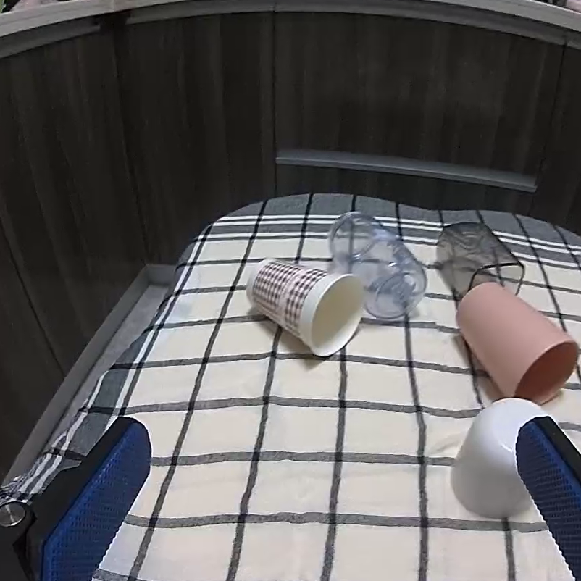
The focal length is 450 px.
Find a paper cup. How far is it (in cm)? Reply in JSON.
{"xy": [311, 304], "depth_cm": 35.7}
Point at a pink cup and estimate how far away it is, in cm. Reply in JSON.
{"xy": [529, 357], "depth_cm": 31.4}
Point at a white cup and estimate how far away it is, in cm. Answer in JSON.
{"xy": [489, 487], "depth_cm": 25.3}
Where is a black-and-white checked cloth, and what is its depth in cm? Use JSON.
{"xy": [295, 579], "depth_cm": 23.1}
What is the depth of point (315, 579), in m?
0.232
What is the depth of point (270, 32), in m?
0.787
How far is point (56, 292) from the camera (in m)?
0.784
